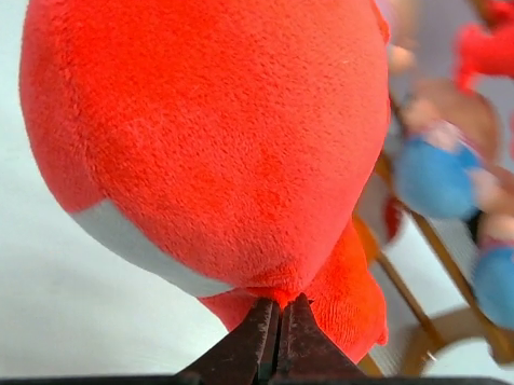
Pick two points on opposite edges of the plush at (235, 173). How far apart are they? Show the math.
Real size: about 8.9 cm
Edge pixels: (41, 173), (368, 173)
Size in pixels = 368 - 41 = 327 px
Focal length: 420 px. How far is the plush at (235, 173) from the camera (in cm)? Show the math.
Distance from the camera = focal length * real size / size in pixels = 420 * 8.9 / 327 = 11.4 cm
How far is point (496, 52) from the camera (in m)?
0.321
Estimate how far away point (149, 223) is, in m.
0.106
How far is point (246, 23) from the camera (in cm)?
10.1
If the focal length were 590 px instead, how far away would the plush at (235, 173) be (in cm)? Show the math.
Distance from the camera = focal length * real size / size in pixels = 590 * 8.9 / 327 = 16.1 cm
